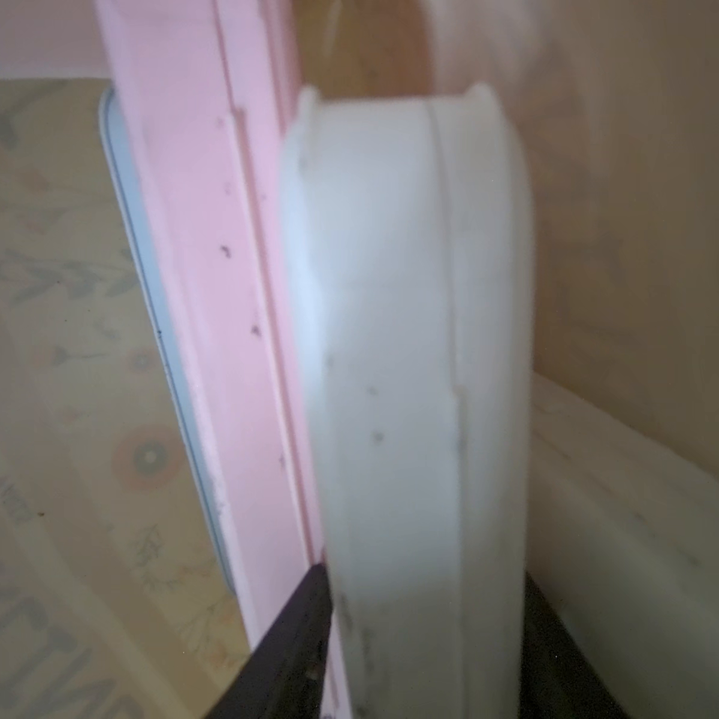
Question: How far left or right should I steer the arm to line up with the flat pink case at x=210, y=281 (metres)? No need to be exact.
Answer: 0.04 metres to the left

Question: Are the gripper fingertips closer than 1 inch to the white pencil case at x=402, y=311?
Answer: no

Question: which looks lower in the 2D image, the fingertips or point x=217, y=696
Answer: point x=217, y=696

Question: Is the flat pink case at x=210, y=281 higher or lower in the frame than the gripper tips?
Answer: higher

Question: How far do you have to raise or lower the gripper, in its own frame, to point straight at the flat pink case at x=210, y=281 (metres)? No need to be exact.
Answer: 0.07 metres up

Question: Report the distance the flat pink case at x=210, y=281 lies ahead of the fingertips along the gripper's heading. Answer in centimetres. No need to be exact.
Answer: approximately 1 centimetre

